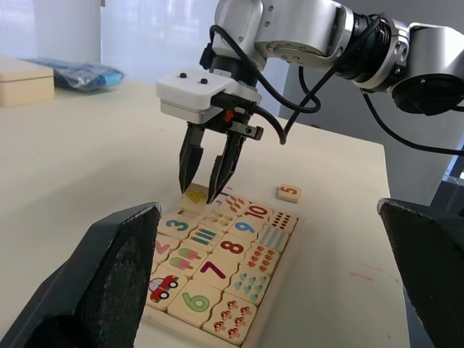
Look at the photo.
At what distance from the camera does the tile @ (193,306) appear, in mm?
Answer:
229 millimetres from the camera.
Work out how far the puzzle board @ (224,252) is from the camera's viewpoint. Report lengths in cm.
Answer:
Approximately 28.7 centimetres.
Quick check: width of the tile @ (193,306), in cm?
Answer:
I'd put it at 2.6 centimetres.
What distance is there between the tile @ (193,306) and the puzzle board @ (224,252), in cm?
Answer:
approx 6.6 centimetres
